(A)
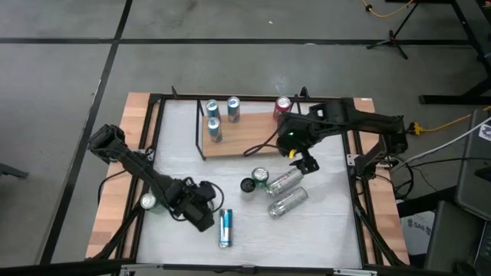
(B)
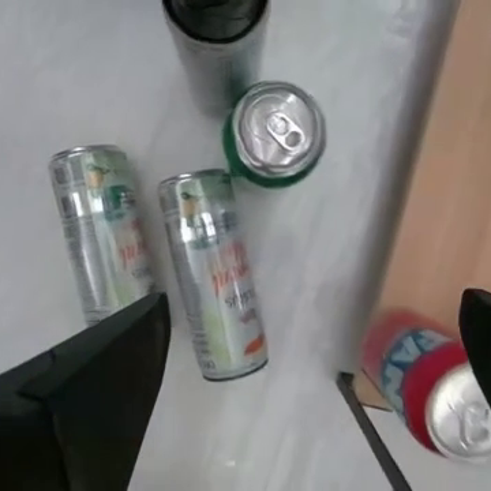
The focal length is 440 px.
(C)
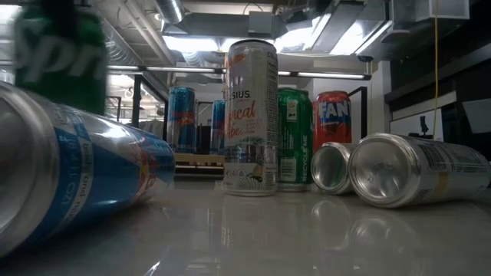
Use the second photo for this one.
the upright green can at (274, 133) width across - 2.2 inches
